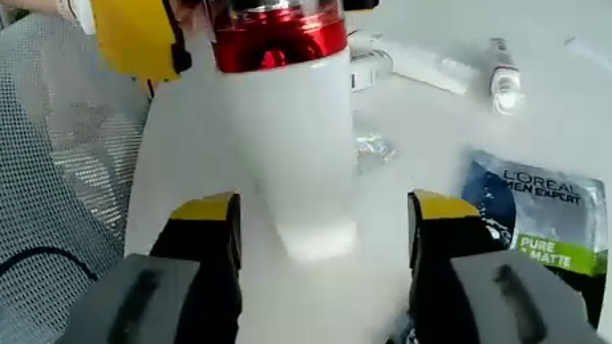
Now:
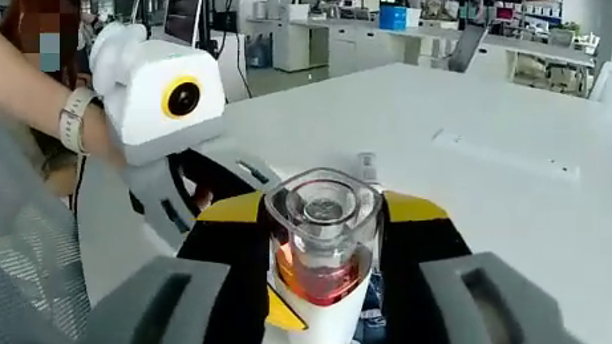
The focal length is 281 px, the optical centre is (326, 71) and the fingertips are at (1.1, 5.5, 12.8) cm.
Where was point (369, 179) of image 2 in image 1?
[506, 64]
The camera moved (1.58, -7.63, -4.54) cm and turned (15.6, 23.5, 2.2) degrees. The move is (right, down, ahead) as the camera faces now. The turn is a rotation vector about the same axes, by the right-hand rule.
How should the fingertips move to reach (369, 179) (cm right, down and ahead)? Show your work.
Match in image 1: (506, 64)
Lens distortion: too large to triangulate
Depth by eye ≈ 32.6 cm
Right of the camera ≈ 5.4 cm
Down from the camera ≈ 13.4 cm
From the fingertips = (right, down, depth) - fingertips = (5.4, 13.4, 32.6) - (1.1, 5.5, 12.8) = (4.3, 7.9, 19.8) cm
Between the fingers? no
